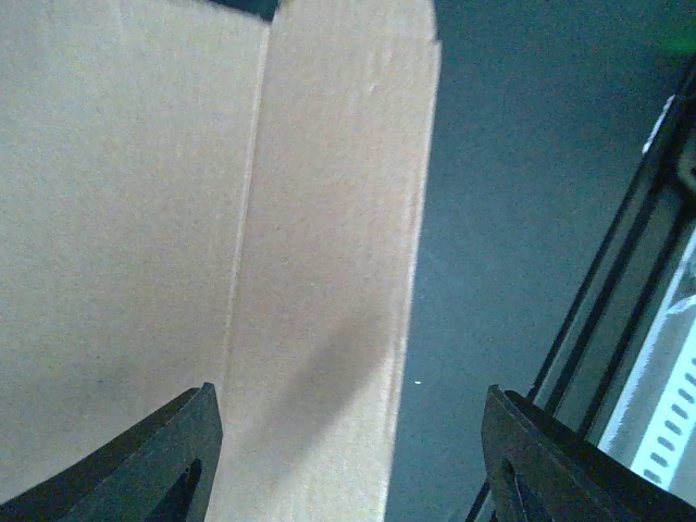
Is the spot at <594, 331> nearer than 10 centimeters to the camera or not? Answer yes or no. no
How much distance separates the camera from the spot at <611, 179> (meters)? 0.247 meters
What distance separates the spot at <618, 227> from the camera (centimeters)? 24.9 centimeters
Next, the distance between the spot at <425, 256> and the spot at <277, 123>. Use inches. 3.6 inches
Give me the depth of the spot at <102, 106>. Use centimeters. 15.7 centimeters
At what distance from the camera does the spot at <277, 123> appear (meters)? 0.176 meters
